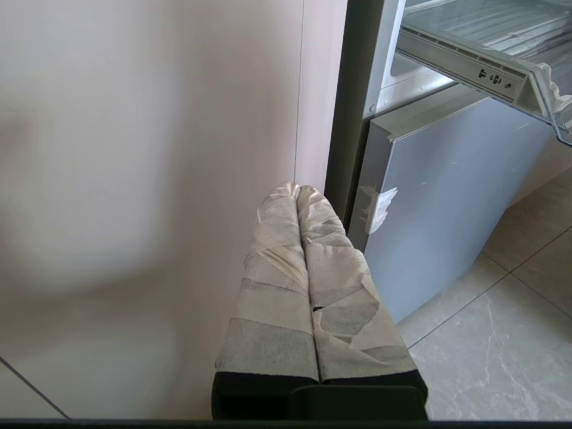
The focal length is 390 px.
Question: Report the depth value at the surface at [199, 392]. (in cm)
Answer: around 86.6 centimeters

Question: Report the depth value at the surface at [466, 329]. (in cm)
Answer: around 123.1 centimeters

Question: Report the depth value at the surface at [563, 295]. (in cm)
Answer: around 133.2 centimeters

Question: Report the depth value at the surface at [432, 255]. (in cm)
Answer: around 96.7 centimeters

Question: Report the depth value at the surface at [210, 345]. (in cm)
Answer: around 75.9 centimeters

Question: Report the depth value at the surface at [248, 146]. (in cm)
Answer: around 50.4 centimeters

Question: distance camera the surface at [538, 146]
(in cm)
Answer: around 96.2 centimeters

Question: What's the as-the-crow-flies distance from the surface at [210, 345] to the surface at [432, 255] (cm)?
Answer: around 56.6 centimeters

